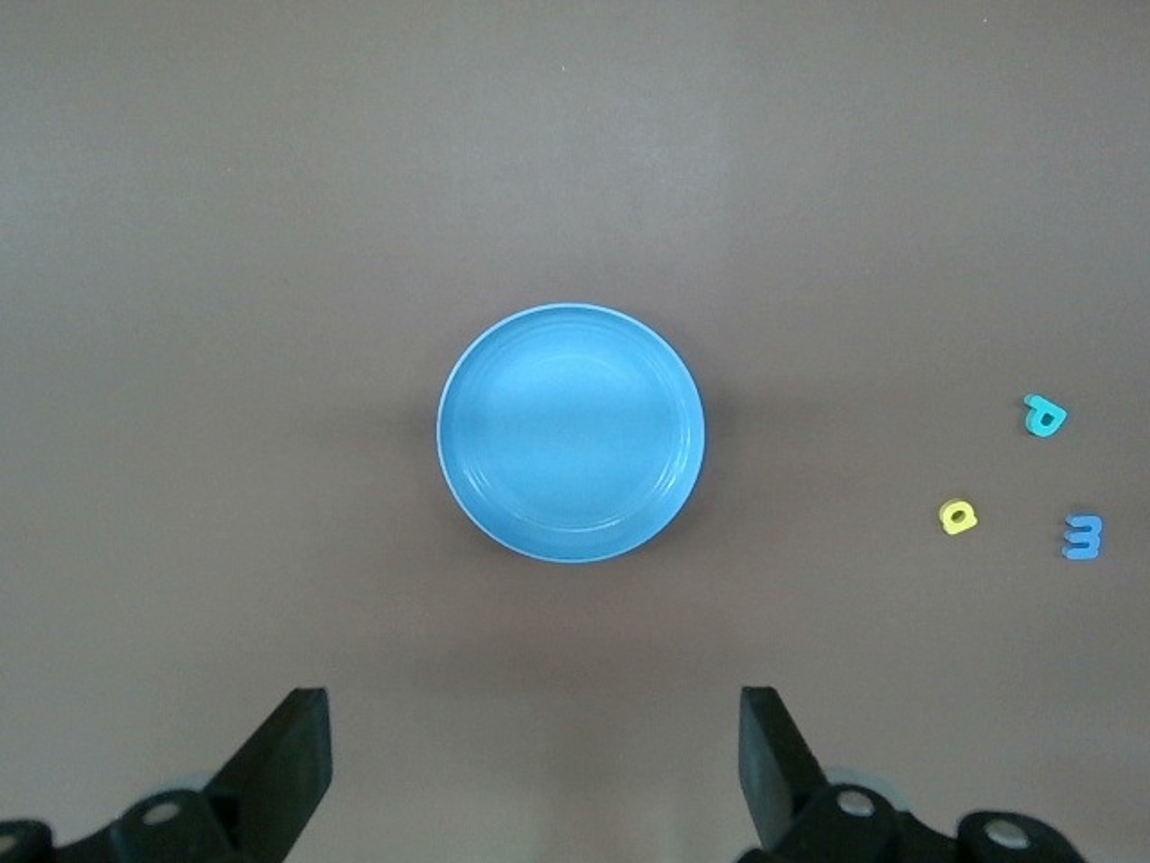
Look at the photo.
The blue plate has a width of 19.6 cm.
